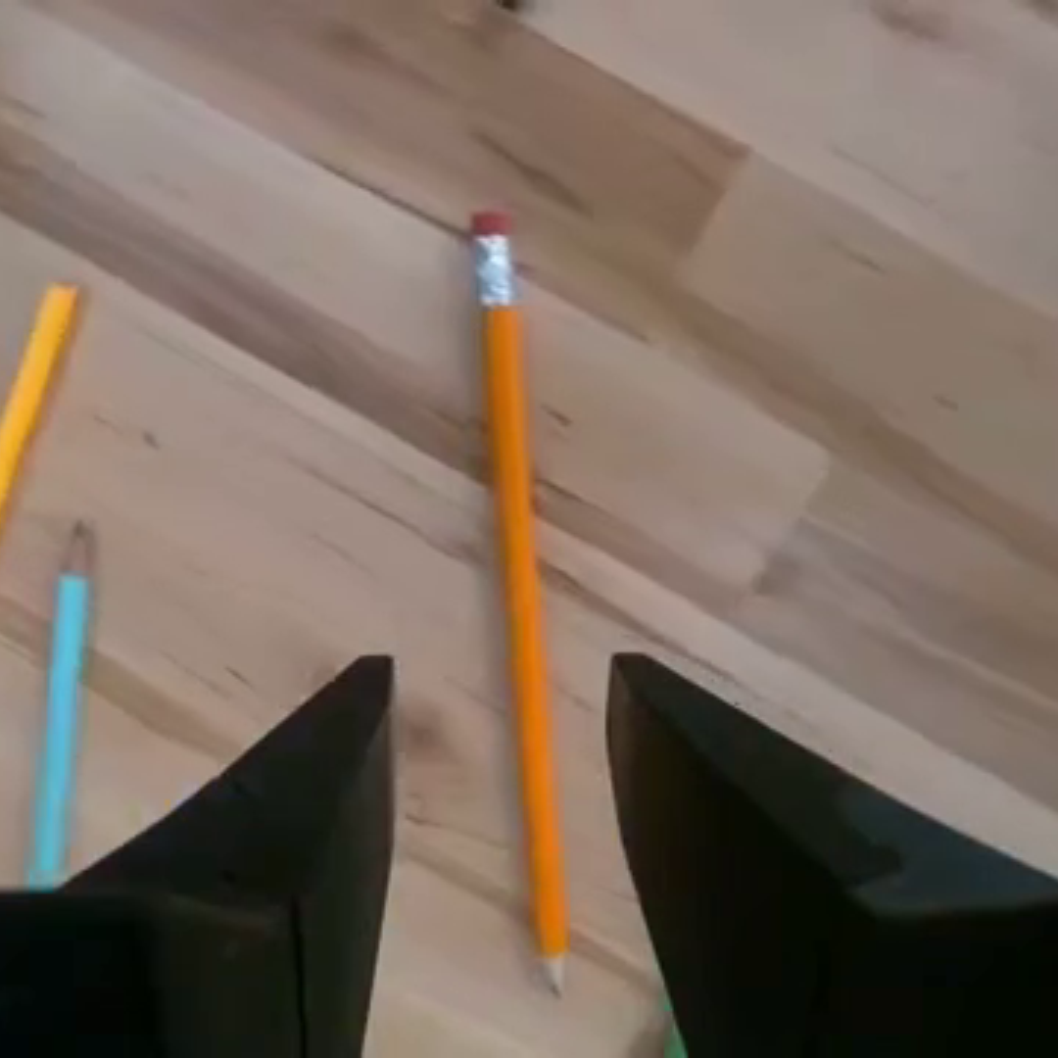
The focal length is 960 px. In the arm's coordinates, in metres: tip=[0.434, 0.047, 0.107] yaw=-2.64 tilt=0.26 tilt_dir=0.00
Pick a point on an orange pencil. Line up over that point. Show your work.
Orange pencil: at (486, 224)
Where the gripper would land: (583, 501)
Offset right in the picture ≈ -0.022 m
Offset up in the picture ≈ 0.059 m
Picture right, in the arm's axes = (cos(yaw), sin(yaw)) = (cos(-2.64), sin(-2.64)) = (-0.877, -0.481)
Picture up, in the arm's axes = (-sin(yaw), cos(yaw)) = (0.481, -0.877)
Move = offset right × picture right + offset up × picture up = -0.022 × (-0.877, -0.481) + 0.059 × (0.481, -0.877) = (0.048, -0.041) m
Goal = tip + move = (0.434, 0.047) + (0.048, -0.041) = (0.482, 0.006) m
Length of the move = √(0.048² + (-0.041)²) = 0.063 m
Lined up before the move (within 0.02 m)? 0.063 ≥ 0.02, so no
